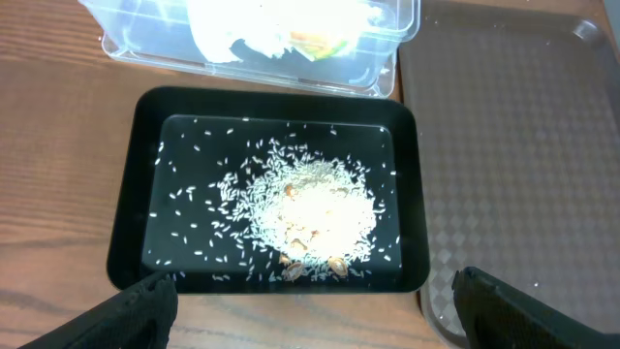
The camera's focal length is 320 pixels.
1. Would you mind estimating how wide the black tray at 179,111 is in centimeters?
Approximately 19.2 cm
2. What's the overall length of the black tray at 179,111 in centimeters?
Approximately 27.6 cm
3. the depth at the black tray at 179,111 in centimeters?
Approximately 32.6 cm
